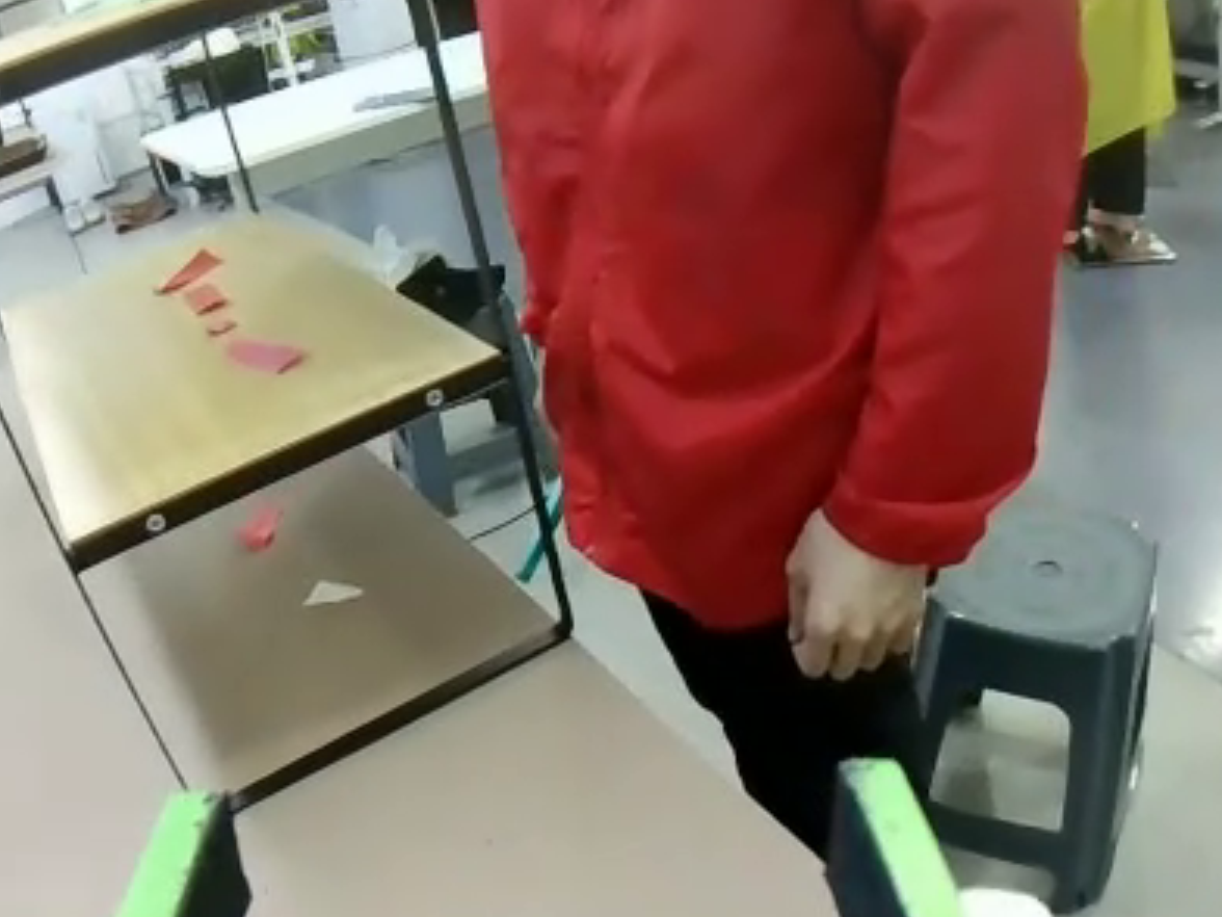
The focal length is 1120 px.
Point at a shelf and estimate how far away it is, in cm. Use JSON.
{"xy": [163, 416], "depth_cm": 50.8}
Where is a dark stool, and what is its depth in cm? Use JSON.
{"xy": [1036, 609], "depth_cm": 107.5}
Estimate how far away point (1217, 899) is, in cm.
107.7
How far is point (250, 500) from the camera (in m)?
0.761
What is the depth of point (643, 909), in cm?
41.1
